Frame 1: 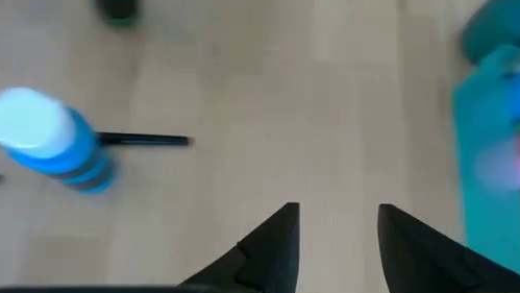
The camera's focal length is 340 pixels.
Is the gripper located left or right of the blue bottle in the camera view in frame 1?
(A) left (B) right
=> B
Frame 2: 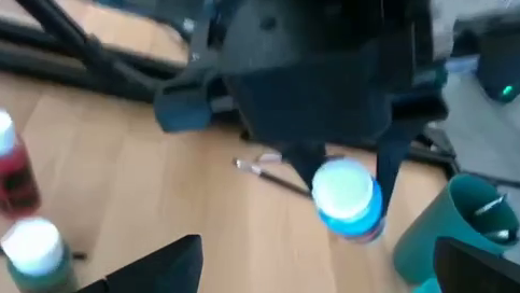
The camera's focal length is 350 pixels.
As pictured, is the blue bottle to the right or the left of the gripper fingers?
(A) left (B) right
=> B
